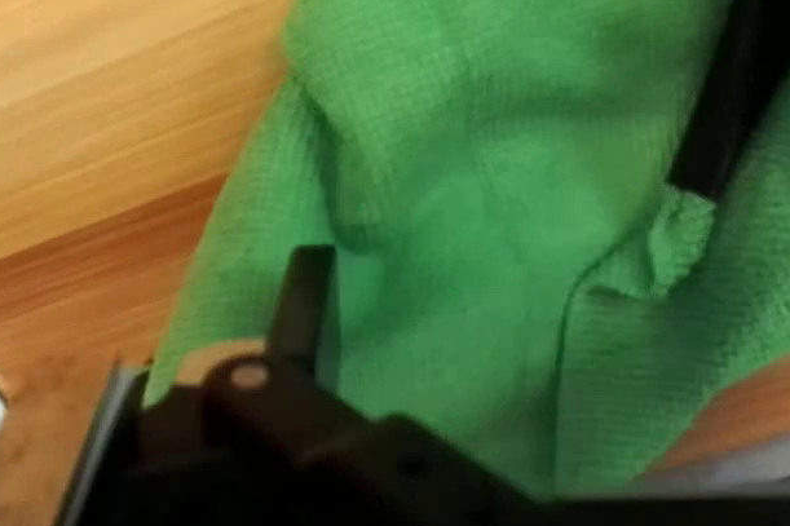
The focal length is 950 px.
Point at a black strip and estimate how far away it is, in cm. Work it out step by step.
Location: (757, 47)
Opposite edges: (712, 60), (779, 84)
Size in pixels = √((779 - 712)² + (84 - 60)²) = 71 px
Real size ≈ 1.3 cm
Distance = focal length · real size / size in pixels = 950 · 1.3 / 71 = 17.4 cm
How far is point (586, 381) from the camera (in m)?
0.206
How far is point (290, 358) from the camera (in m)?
0.119
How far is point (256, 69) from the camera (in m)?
0.196
